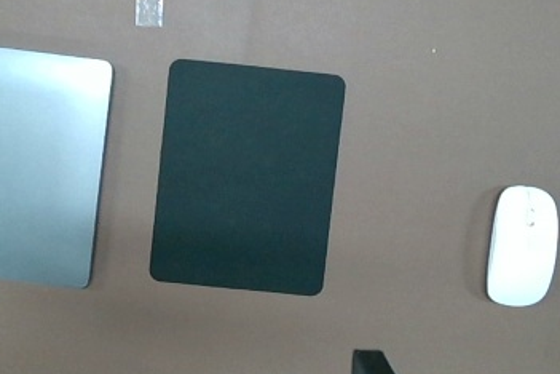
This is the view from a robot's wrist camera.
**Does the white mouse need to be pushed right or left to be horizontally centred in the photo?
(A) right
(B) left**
(B)

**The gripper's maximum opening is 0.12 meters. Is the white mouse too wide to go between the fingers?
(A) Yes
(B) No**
(B)

